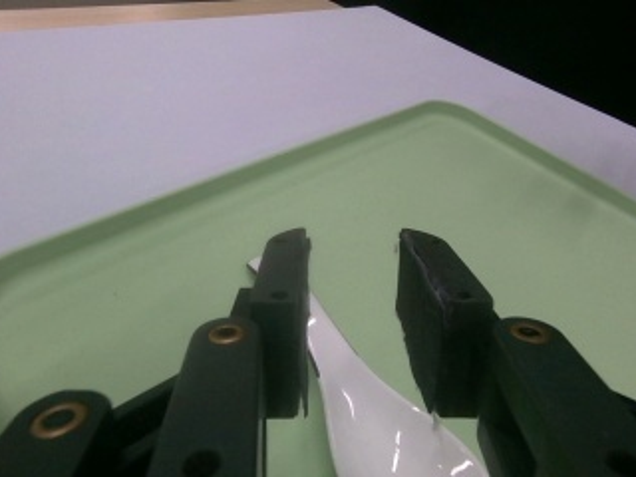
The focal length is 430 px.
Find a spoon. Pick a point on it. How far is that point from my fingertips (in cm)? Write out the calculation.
Where the fingertips would meet: at (351, 263), depth: about 11.2 cm
Spoon: at (390, 442), depth: about 14.3 cm
Ahead = object depth - fingertip depth = 14.3 - 11.2 = 3.1 cm
Right of the fingertips: about 1.6 cm
Down from the fingertips: about 6.2 cm
Total distance = sqrt(ahead^2 + right^2 + down^2) = sqrt(3.1^2 + 1.6^2 + 6.2^2) = 7.1 cm
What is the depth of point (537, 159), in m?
0.339
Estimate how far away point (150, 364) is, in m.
0.153
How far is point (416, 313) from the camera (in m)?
0.089
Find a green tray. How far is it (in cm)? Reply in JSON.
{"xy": [76, 315], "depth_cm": 16.1}
